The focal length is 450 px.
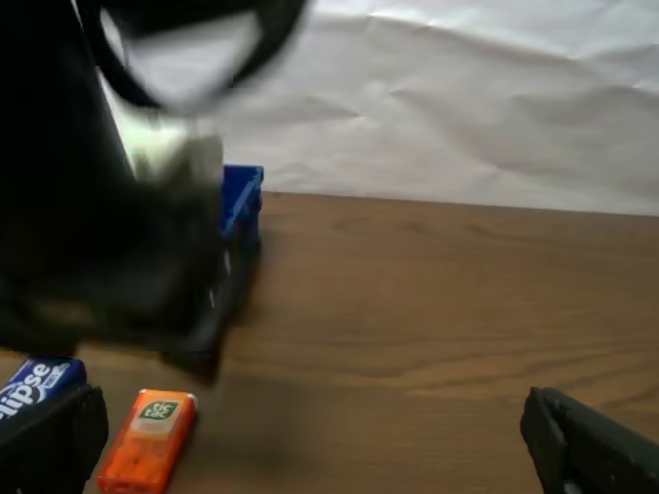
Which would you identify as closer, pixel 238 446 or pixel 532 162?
pixel 238 446

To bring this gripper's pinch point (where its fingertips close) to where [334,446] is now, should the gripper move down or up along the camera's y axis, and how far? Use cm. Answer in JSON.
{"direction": "down", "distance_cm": 9.4}

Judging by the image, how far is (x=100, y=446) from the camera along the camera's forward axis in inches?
3.77

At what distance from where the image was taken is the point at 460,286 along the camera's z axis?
1.458ft

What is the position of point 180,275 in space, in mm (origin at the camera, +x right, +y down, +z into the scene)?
(-47, 9, 140)

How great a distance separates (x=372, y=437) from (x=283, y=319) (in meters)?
0.134

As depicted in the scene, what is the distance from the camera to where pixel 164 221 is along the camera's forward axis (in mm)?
146

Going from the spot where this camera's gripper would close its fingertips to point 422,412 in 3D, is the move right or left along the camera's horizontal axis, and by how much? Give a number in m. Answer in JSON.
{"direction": "right", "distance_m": 0.065}

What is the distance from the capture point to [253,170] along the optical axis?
1.518ft

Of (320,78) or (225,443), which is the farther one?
(320,78)

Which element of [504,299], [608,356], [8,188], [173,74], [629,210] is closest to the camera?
[8,188]

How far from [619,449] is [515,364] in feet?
0.999

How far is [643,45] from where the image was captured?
19.92 inches

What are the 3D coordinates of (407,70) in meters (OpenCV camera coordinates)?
(0.091, -0.207, 0.530)

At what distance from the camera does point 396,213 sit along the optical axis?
0.578 m

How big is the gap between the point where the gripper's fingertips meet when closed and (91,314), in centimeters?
8.2

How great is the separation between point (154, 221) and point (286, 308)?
0.262 metres

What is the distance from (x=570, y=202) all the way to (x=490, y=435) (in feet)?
1.371

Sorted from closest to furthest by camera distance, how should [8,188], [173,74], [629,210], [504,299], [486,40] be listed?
[8,188], [504,299], [486,40], [173,74], [629,210]

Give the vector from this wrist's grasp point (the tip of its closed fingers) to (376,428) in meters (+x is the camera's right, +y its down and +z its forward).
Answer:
(0.033, 0.088, 0.194)

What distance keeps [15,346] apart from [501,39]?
536 millimetres

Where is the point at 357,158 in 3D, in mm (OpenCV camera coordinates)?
(36, -115, 587)

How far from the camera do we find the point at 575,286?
45.2cm

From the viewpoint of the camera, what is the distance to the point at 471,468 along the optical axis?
0.272 m

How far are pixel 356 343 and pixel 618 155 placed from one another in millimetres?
441

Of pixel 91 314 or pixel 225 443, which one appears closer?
pixel 91 314

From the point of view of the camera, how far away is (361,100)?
1.803ft
